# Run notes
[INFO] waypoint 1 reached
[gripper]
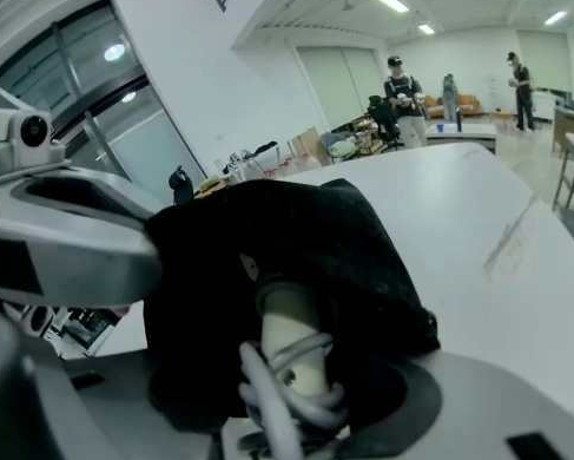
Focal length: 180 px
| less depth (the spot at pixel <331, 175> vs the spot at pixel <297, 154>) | the spot at pixel <331, 175> |
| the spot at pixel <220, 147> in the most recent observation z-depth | 2.2 m |
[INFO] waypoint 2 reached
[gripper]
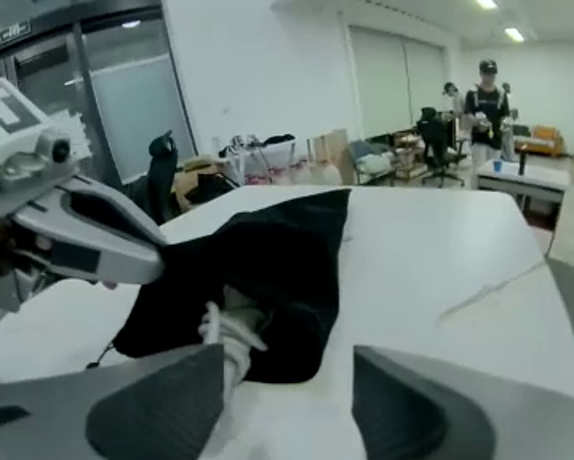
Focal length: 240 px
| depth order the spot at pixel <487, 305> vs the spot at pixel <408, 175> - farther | the spot at pixel <408, 175> |
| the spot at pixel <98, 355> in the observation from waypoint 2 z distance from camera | 0.2 m |
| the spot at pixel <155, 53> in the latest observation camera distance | 2.1 m |
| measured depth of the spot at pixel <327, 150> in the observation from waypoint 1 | 2.9 m |
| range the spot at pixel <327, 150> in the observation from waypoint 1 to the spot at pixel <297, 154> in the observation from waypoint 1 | 0.7 m |
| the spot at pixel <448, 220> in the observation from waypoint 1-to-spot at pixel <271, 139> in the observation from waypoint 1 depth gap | 2.4 m |
